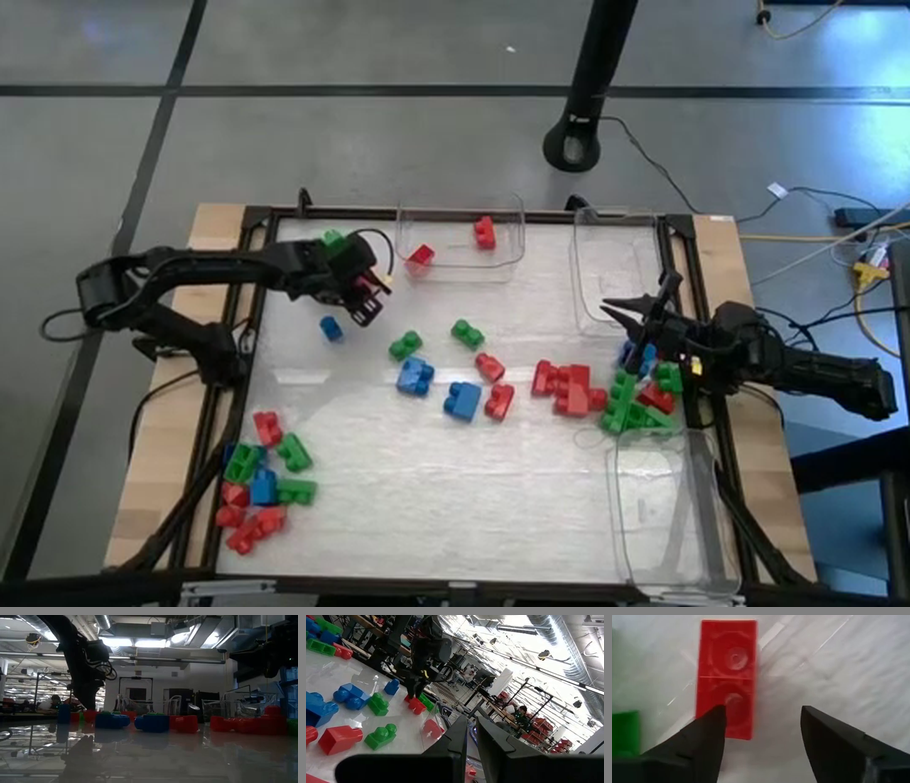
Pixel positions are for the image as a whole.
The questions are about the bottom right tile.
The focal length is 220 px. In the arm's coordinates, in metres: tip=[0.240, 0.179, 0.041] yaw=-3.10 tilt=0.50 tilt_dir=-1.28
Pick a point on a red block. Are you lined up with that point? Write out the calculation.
Red block: at (728, 679)
Spot straight below the gripper: (759, 714)
Gap right in the image: about -0.013 m
Gap up in the image: about 0.019 m
Image right, in the arm's axes = (cos(yaw), sin(yaw)) = (cos(-3.10), sin(-3.10)) = (-0.999, -0.042)
Image up, in the arm's axes = (-sin(yaw), cos(yaw)) = (0.042, -0.999)
Move = gap right * image right + gap up * image up = -0.013 * (-0.999, -0.042) + 0.019 * (0.042, -0.999) = (0.014, -0.018) m
Target = tip + move = (0.240, 0.179) + (0.014, -0.018) = (0.254, 0.161) m
Distance to move = sqrt(0.014^2 + (-0.018)^2) = 0.023 m
Lined up (within 0.02 m)? 0.023 >= 0.02, so no
